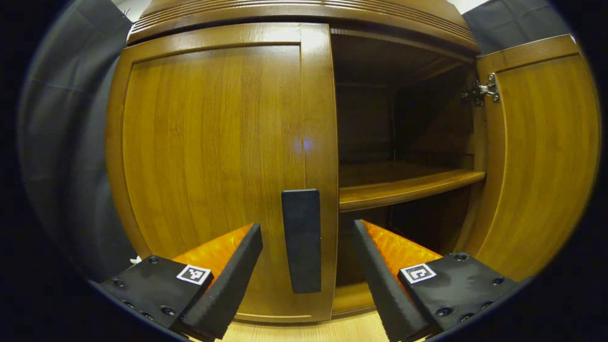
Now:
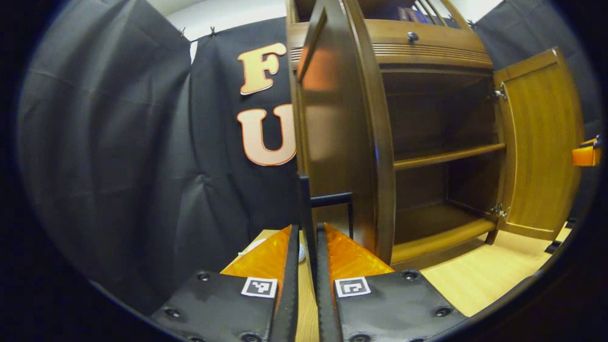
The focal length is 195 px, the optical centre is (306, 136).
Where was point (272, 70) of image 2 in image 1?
hidden
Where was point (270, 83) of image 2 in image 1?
hidden
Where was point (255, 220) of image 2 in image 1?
hidden
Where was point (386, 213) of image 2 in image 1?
moved
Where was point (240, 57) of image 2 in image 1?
hidden
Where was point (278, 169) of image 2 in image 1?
hidden
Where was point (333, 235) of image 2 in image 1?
on the gripper
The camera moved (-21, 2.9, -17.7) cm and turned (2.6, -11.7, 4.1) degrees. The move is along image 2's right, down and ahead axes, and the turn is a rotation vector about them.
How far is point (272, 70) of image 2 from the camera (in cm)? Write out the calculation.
Same point in image 1: hidden, so can't triangulate
Depth: about 94.7 cm
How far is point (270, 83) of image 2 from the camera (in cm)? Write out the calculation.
Same point in image 1: hidden, so can't triangulate
Depth: about 94.5 cm
